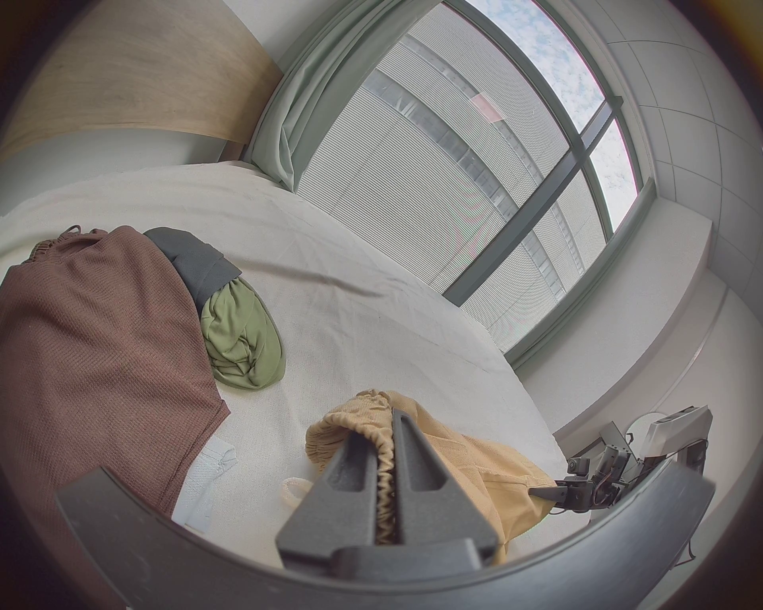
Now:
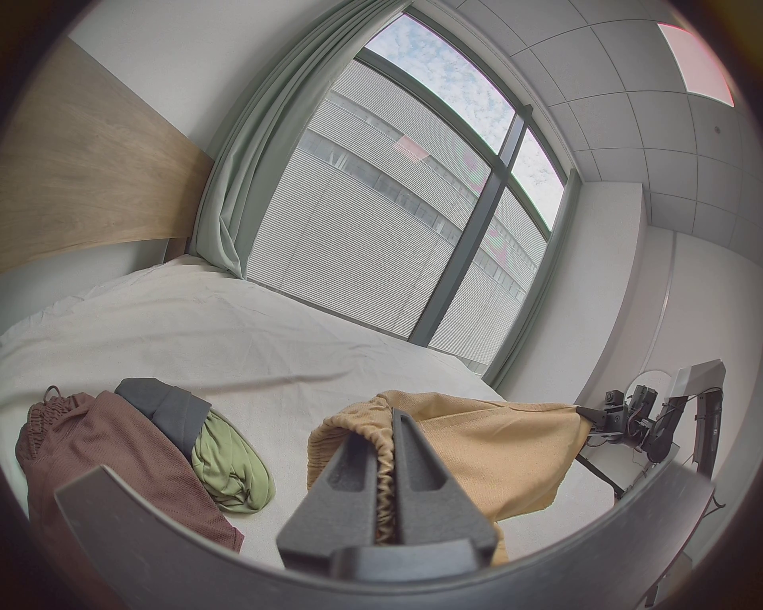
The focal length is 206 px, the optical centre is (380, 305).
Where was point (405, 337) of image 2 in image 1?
[441, 291]
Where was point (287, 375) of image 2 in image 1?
[323, 277]
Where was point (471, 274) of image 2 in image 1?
[517, 256]
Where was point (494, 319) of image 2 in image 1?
[529, 306]
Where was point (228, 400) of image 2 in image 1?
[259, 278]
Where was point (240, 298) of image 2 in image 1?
[288, 207]
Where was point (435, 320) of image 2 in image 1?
[472, 286]
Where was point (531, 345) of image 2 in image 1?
[556, 345]
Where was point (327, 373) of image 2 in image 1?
[361, 291]
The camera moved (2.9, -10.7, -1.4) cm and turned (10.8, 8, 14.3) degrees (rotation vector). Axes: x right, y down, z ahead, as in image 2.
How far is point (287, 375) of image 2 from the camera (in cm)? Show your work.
Match in image 1: (323, 277)
Lens distortion: too large to triangulate
Depth by eye ~ 46.3 cm
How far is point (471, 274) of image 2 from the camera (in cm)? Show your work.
Match in image 1: (517, 256)
Lens distortion: too large to triangulate
Depth by eye ~ 153.9 cm
